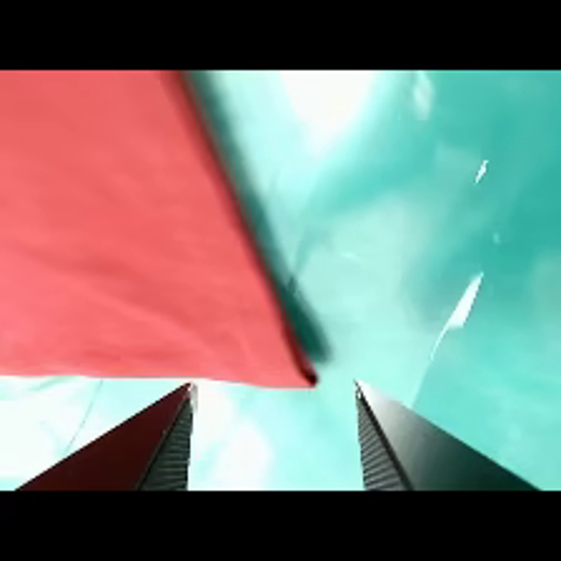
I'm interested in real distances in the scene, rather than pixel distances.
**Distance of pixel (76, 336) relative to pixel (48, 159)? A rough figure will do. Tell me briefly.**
Around 109 mm.

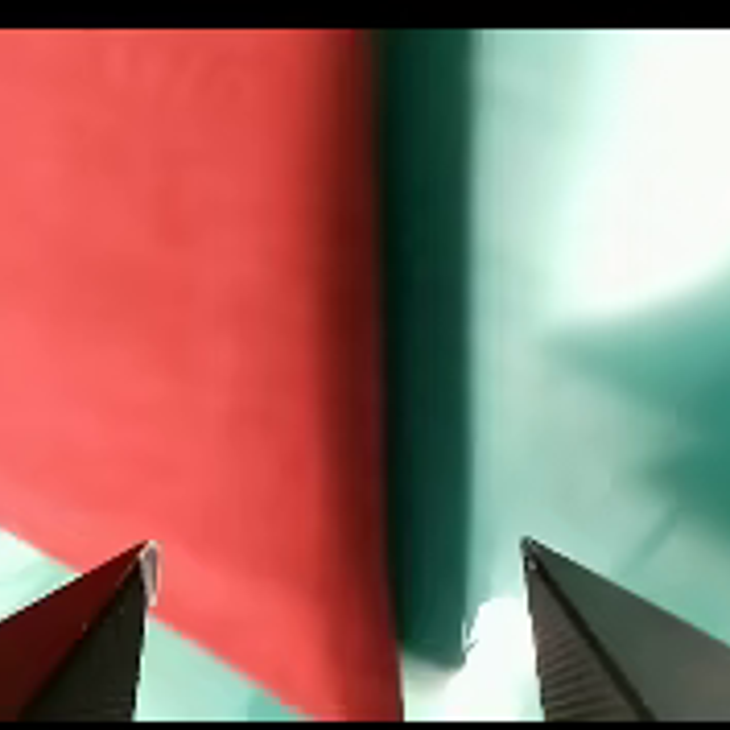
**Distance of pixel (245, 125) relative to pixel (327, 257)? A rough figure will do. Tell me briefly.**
Around 28 mm.

